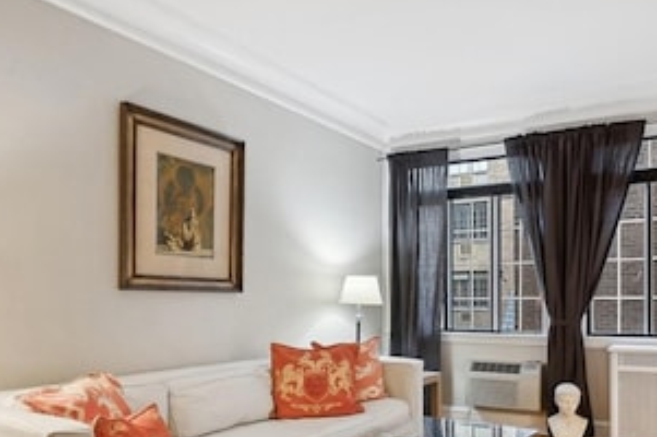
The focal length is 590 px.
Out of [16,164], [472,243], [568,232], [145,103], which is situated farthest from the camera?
[472,243]

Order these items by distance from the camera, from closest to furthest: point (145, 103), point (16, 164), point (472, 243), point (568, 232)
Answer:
point (16, 164)
point (145, 103)
point (568, 232)
point (472, 243)

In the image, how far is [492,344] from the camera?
4.81m

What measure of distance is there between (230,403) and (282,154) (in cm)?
193

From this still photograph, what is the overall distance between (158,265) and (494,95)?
8.78 ft

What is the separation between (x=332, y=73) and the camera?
4.28 meters

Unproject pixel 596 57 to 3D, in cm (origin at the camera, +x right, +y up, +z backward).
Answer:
(173, 102, -372)

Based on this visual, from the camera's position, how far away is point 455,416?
4.77 m

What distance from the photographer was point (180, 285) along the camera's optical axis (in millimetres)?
3613

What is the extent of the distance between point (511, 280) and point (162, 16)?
10.6 ft

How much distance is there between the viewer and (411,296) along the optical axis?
205 inches

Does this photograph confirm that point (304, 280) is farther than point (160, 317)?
Yes

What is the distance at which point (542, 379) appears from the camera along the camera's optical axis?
14.4ft

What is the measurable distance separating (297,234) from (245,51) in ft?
4.29

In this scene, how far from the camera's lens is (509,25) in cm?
342

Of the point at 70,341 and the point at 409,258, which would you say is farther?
the point at 409,258

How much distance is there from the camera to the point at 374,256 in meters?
5.33

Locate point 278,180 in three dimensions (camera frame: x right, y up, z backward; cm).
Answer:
(-32, 24, -441)

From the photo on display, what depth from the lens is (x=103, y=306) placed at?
327cm

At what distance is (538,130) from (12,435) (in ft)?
13.3

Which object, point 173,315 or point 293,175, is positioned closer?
point 173,315

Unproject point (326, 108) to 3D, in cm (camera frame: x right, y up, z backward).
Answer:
(3, 82, -478)

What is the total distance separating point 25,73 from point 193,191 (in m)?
1.01
